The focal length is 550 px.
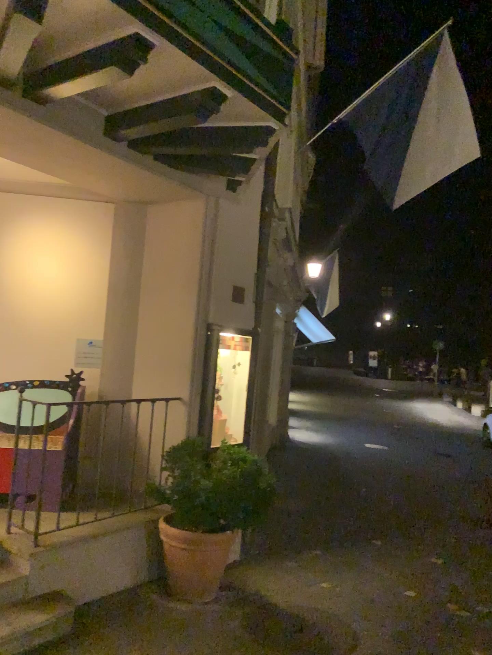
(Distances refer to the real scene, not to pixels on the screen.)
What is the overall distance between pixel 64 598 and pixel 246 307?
251cm

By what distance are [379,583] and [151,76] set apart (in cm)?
391

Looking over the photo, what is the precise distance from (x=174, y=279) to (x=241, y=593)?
239 cm

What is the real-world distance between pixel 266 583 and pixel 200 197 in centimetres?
299

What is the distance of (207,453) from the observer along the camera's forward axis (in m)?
3.93

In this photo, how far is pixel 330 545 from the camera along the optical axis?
4.99 m

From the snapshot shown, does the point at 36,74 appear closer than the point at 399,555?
Yes

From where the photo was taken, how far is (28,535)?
133 inches

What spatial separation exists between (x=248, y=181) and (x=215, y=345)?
1448 millimetres

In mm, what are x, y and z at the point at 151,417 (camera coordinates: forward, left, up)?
(4324, 744, -768)

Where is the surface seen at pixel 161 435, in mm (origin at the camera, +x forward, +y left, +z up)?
(4309, 660, -907)

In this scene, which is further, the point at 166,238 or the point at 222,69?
the point at 166,238

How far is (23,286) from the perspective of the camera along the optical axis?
476cm

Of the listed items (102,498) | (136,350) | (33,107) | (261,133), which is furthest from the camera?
(136,350)

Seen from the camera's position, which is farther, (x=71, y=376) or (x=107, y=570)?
(x=71, y=376)

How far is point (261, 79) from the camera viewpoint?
318cm

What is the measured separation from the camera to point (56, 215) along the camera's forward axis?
4.79 m

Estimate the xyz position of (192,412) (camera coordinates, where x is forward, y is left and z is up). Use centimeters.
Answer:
(431, 42, -72)

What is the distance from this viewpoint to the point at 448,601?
4035 millimetres

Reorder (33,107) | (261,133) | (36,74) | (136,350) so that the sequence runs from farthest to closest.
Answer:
1. (136,350)
2. (261,133)
3. (33,107)
4. (36,74)

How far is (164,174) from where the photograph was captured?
3.95 m

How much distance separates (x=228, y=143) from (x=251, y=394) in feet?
7.20

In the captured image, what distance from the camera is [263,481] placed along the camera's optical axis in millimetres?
3729
